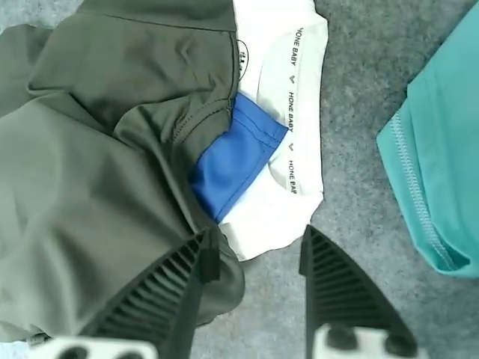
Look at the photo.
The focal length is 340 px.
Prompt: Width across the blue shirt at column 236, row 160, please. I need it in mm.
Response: about 42 mm

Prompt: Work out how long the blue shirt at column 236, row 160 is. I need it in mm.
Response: about 80 mm

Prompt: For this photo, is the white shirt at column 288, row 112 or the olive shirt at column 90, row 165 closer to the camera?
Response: the olive shirt

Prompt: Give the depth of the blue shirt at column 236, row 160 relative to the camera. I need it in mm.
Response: about 243 mm

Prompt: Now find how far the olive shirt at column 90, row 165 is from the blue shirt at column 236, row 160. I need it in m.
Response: about 0.096 m

